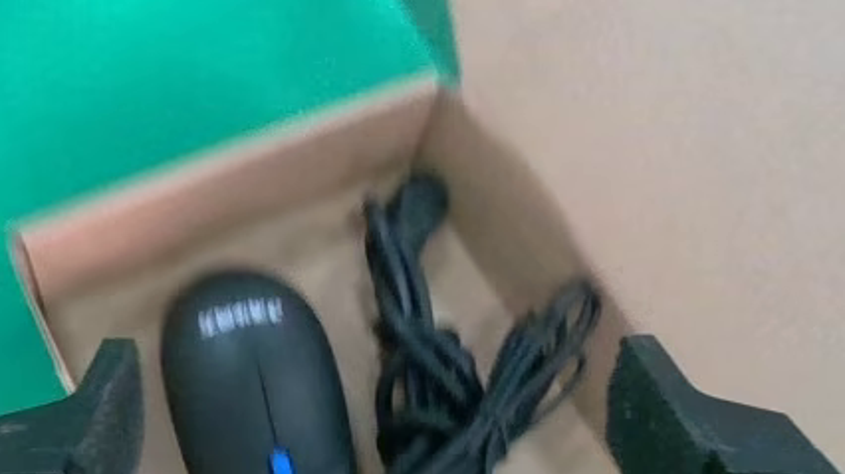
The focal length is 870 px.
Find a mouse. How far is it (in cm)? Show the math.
Position in the image: (260, 409)
Edges: (176, 437), (342, 390)
Size in pixels = sqrt((342 - 176)**2 + (437 - 390)**2) = 173 px
True size ~ 6.2 cm
Depth = focal length * true size / size in pixels = 870 * 6.2 / 173 = 31.2 cm
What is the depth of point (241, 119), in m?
0.399
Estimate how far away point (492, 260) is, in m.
0.353
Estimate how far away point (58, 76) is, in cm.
38.8
